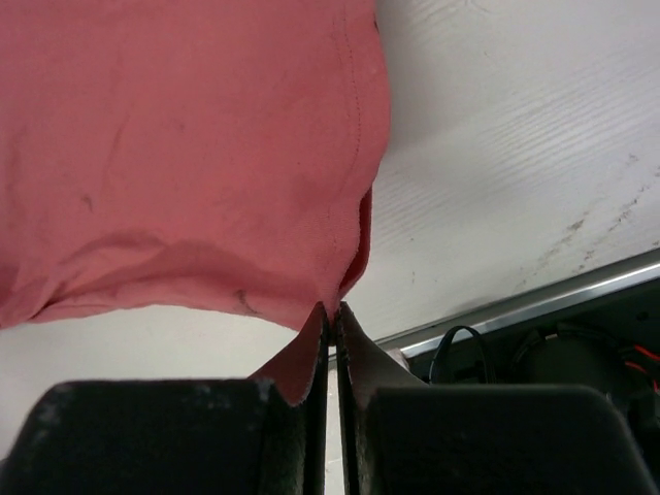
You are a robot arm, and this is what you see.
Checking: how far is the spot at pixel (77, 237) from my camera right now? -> 33.0 cm
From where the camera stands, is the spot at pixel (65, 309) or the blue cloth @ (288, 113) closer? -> I can't spot any blue cloth.
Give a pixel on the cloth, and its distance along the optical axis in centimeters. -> (186, 144), 27.3 cm
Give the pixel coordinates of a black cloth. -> The camera can't see the black cloth from here.
